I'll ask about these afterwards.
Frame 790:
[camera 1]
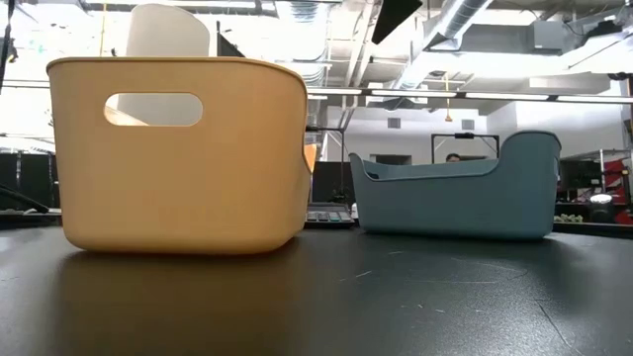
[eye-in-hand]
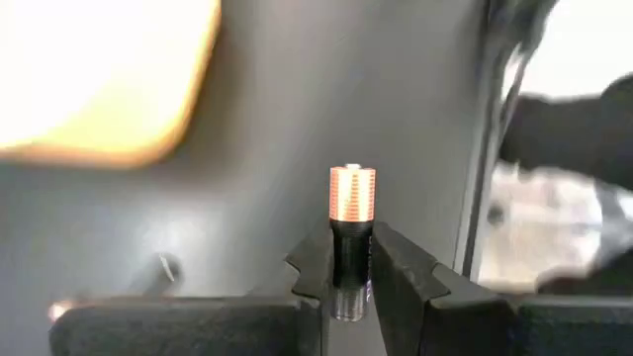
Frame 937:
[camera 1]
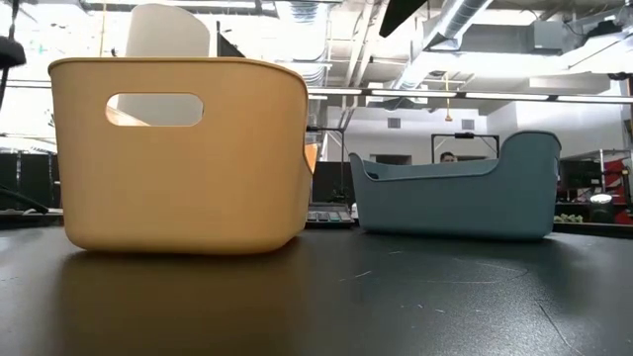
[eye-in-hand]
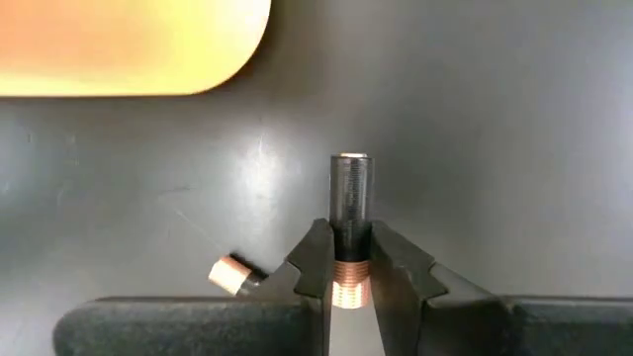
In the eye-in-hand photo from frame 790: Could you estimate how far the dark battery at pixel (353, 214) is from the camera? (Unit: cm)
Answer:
9.5
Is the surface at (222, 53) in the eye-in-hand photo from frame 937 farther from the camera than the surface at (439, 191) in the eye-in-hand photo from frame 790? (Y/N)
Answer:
N
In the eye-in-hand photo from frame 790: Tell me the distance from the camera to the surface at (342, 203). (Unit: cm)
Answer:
9.6
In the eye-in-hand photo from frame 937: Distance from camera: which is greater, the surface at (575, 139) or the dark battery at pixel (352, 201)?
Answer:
surface at (575, 139)
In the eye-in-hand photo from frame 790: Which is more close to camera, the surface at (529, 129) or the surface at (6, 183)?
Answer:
surface at (6, 183)
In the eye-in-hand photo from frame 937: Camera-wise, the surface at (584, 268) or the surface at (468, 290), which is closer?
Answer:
surface at (468, 290)
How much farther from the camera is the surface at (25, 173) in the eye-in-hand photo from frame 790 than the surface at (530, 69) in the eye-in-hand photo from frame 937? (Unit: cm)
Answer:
5.6
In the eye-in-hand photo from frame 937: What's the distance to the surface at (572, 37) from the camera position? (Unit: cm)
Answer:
14.7
